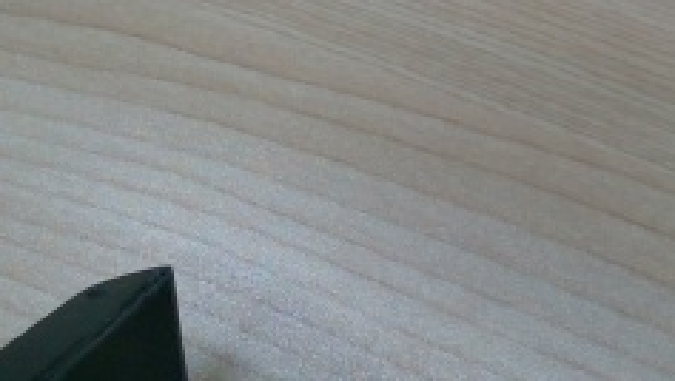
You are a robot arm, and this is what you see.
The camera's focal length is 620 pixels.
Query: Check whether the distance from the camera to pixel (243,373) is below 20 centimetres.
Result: Yep.
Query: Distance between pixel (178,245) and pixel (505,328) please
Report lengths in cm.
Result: 5.9 centimetres.
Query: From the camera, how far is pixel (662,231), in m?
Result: 0.102 metres.
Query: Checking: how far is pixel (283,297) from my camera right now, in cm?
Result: 10.6 centimetres.
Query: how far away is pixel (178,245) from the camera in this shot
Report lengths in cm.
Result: 11.4 centimetres.
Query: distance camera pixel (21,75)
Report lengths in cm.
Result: 14.0 centimetres.
